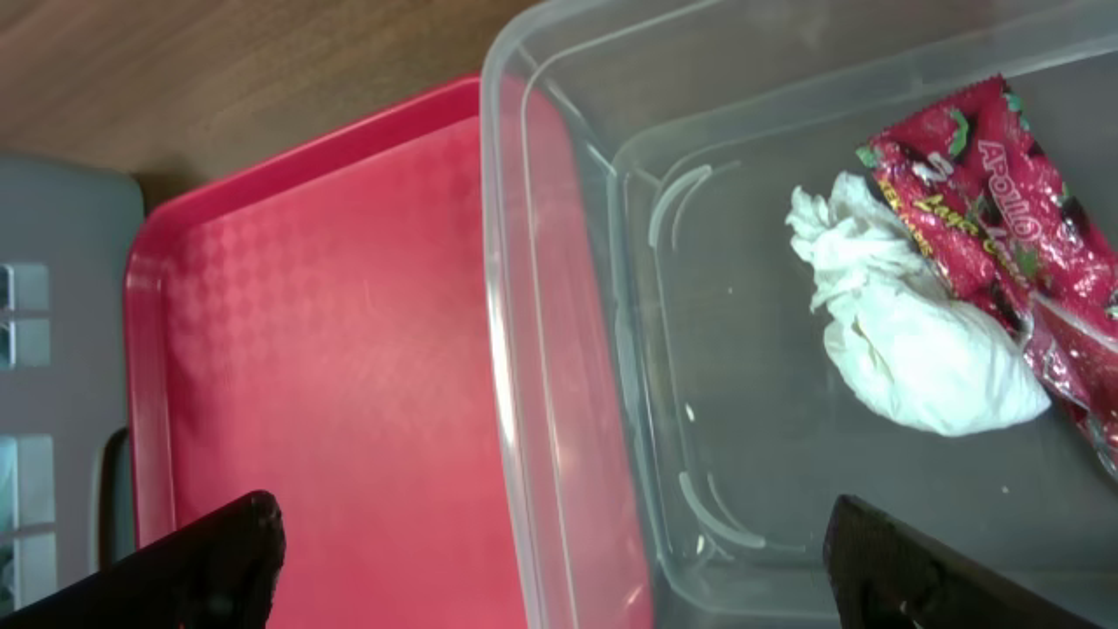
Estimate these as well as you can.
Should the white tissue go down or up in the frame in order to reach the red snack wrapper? up
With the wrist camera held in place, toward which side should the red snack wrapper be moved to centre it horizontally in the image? left
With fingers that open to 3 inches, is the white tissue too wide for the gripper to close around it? no
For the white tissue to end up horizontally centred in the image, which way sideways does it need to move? left
